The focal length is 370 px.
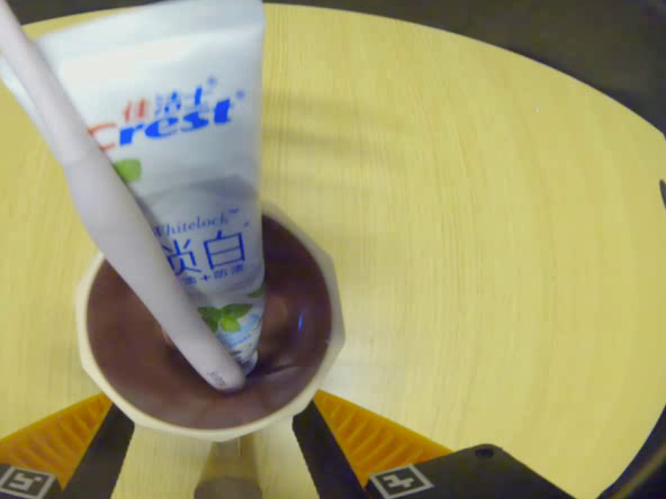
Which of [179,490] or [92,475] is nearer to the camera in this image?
[92,475]

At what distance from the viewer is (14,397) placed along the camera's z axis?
152 mm

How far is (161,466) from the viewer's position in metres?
0.163

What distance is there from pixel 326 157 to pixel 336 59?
0.365ft

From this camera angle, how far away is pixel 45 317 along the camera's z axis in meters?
0.172

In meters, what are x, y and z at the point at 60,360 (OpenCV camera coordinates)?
(-0.157, 0.077, 0.167)

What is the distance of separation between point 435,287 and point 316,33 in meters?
0.248

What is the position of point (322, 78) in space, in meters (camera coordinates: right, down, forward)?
(0.003, -0.147, 0.258)

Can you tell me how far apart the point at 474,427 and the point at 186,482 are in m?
0.187

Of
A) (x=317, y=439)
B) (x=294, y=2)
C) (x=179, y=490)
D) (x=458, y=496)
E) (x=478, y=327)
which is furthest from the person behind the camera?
(x=294, y=2)

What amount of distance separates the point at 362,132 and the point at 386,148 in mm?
21

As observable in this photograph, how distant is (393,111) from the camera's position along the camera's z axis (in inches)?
10.12

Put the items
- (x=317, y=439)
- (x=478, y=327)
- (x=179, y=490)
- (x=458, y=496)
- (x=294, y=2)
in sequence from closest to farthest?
(x=458, y=496)
(x=317, y=439)
(x=179, y=490)
(x=478, y=327)
(x=294, y=2)

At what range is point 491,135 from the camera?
0.276 m

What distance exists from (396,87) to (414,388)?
239 mm

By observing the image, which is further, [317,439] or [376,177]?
[376,177]

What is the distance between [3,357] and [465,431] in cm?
31.1

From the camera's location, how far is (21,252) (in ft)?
0.589

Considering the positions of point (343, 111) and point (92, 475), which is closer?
point (92, 475)

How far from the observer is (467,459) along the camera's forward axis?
0.082 metres

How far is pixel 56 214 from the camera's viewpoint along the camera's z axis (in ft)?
0.638

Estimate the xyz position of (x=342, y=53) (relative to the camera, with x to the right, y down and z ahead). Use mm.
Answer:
(23, -181, 270)

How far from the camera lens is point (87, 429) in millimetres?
86
